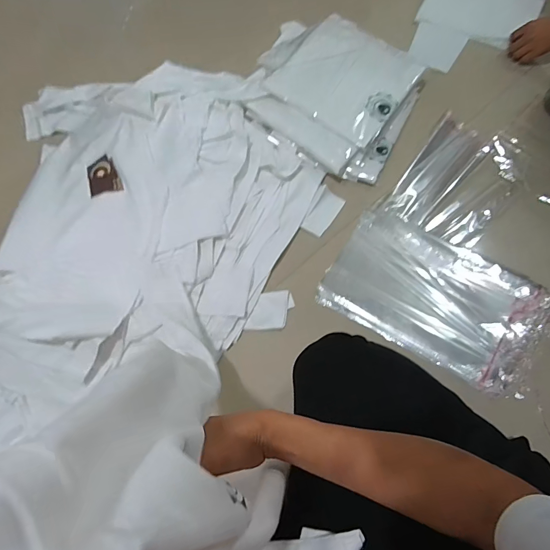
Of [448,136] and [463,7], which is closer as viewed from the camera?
[448,136]

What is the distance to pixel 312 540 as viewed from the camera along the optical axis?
426 mm

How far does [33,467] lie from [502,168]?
3.092 ft

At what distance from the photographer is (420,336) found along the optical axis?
0.70 metres

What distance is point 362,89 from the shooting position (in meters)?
0.89

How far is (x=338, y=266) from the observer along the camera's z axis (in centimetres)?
79.1

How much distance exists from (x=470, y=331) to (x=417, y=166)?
15.62 inches

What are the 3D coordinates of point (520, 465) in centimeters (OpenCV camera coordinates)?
(36.3, 28.2, 50.4)

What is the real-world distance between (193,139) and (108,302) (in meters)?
0.36

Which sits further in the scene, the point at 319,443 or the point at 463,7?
the point at 463,7

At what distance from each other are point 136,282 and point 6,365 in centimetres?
23.9

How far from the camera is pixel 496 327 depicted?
682 millimetres

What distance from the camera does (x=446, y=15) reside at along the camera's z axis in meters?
1.10

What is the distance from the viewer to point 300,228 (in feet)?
2.73

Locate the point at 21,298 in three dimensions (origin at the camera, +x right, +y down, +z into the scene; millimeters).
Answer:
(-383, 43, 658)

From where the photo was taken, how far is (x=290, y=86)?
90.5cm

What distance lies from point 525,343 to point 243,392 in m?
0.53

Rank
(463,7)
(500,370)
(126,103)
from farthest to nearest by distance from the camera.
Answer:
(463,7)
(126,103)
(500,370)

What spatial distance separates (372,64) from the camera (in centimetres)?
90.7

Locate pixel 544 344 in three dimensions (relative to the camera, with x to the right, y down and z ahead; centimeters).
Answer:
(50.5, 12.8, 65.8)

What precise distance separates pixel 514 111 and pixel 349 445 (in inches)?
37.47

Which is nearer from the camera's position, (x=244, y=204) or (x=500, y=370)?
(x=500, y=370)

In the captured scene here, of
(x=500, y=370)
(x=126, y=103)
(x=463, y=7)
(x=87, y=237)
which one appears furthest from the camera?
(x=463, y=7)
